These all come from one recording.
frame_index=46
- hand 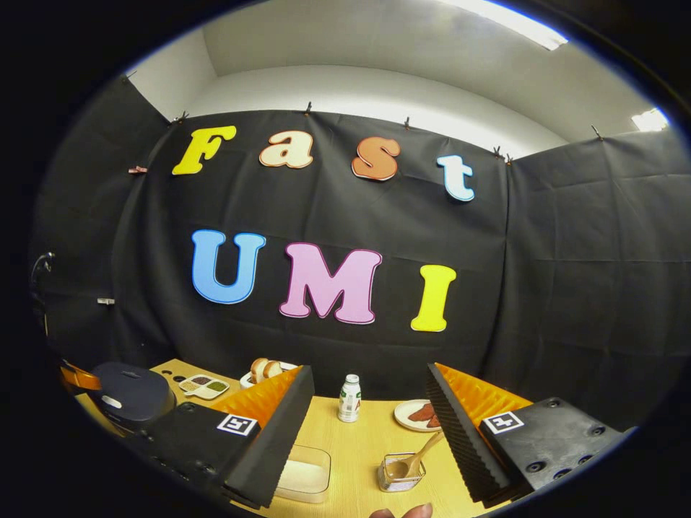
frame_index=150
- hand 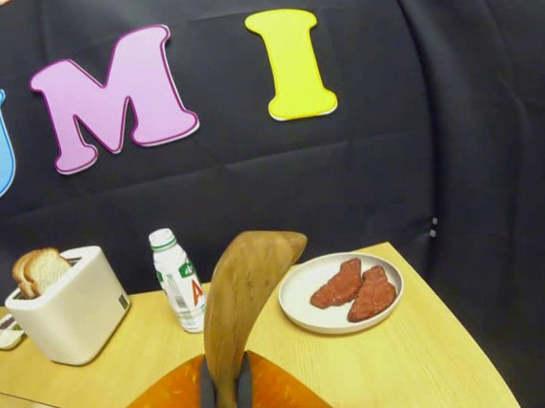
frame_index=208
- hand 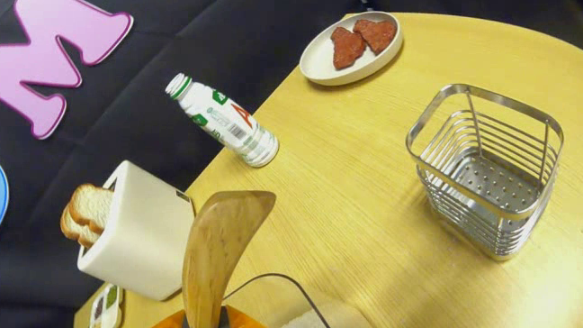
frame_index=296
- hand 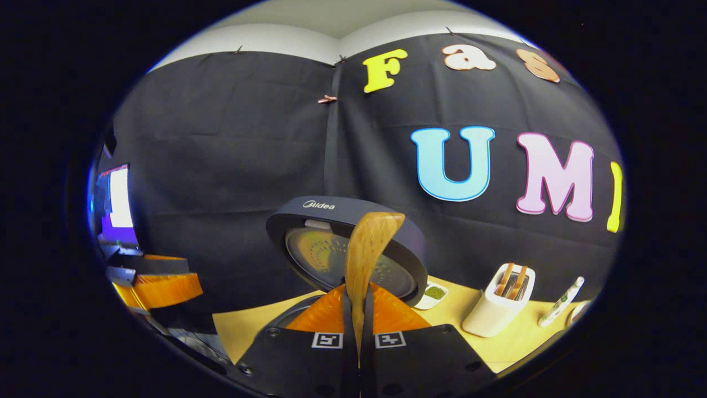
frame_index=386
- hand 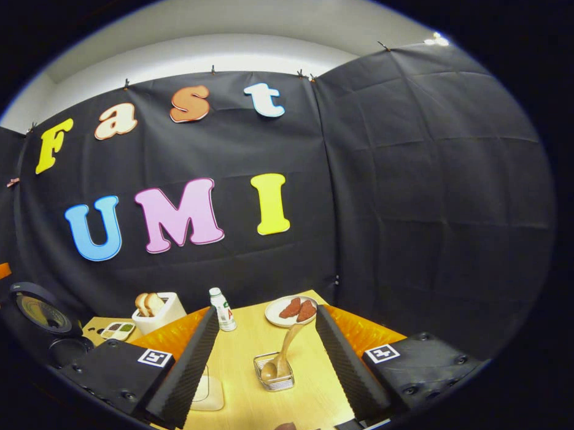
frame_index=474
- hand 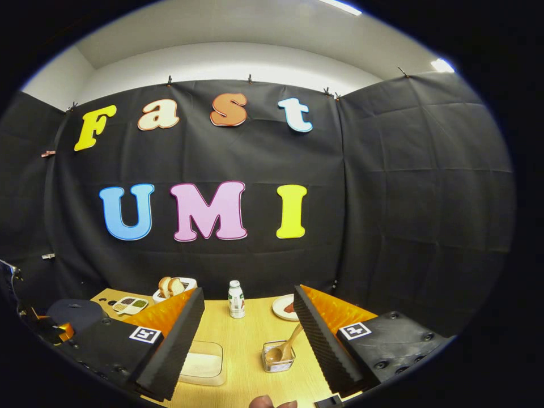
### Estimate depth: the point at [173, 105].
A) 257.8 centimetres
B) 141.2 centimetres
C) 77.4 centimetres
C

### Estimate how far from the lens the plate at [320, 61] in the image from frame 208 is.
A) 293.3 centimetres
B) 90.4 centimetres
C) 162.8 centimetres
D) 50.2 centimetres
D

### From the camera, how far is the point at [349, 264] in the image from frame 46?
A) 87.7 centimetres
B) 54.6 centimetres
A

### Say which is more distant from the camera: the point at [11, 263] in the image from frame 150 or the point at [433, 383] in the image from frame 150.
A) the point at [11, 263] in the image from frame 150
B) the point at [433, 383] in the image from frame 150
A

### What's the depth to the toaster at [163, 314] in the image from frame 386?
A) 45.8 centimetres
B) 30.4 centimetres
A

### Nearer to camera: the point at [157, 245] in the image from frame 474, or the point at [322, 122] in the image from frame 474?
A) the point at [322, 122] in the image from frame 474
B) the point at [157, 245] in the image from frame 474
B

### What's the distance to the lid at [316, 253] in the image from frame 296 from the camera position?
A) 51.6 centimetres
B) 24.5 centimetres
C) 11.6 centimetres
B

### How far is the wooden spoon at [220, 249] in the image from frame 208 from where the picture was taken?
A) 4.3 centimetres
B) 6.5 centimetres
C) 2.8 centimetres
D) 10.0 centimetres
D

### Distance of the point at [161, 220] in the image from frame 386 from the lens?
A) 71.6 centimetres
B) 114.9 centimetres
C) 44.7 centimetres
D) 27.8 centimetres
A

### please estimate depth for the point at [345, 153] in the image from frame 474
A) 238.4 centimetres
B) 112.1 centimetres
B

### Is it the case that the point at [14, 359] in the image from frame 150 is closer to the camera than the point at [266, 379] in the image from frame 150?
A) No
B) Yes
A

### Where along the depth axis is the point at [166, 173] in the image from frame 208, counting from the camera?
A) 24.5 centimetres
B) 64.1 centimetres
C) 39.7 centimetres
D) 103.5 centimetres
B

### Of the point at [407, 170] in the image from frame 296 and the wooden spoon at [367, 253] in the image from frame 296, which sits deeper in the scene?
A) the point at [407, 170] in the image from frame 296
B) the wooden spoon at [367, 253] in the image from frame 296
A

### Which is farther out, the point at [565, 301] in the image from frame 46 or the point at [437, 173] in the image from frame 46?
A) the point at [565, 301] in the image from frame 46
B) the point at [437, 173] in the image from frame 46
B

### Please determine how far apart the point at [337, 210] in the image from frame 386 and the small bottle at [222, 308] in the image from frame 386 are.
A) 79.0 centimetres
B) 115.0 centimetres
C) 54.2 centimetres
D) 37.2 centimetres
A

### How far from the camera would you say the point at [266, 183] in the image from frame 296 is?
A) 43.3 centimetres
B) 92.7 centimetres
B

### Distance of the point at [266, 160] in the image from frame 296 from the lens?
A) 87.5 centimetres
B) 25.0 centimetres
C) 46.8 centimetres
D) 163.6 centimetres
A

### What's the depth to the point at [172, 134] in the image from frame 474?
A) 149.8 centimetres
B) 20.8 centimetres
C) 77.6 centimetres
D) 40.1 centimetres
C

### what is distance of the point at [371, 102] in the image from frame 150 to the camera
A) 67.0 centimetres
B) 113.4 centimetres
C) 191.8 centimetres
A

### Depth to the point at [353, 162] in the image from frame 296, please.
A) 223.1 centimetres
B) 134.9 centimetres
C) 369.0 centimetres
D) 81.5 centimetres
D

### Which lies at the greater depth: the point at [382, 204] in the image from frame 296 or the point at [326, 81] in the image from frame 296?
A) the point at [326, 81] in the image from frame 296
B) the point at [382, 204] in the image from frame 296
A

